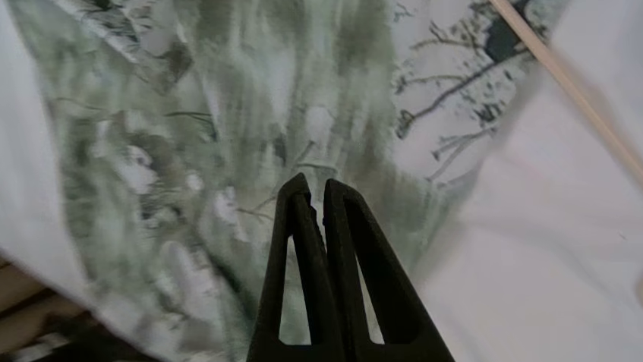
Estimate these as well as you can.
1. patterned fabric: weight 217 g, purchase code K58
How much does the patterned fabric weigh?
217 g
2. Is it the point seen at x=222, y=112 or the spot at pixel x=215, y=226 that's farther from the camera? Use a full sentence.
In this photo, of the point seen at x=222, y=112 and the spot at pixel x=215, y=226, the more distant one is the spot at pixel x=215, y=226.
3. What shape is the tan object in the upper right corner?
Long, thin and straight
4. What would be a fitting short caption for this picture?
Gripper above green patterned fabric
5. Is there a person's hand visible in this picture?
No, there is no hand in view.
